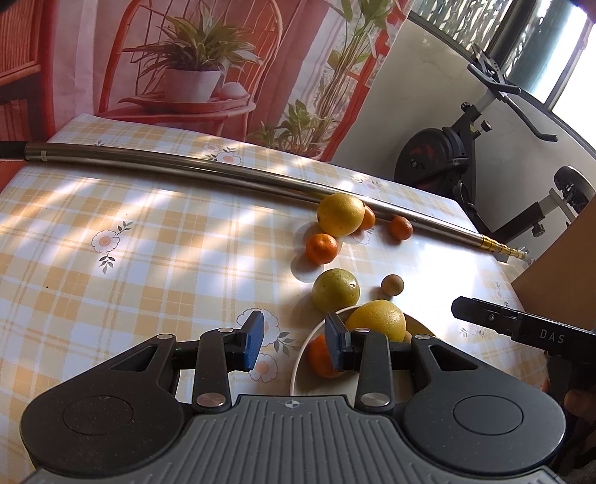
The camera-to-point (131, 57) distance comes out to 0.38 meters.
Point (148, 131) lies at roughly 0.39 meters from the camera.
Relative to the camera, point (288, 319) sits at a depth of 0.26 meters.
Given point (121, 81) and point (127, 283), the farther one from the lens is point (121, 81).
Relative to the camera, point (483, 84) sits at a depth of 1.11 meters.
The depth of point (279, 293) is 0.27 meters.
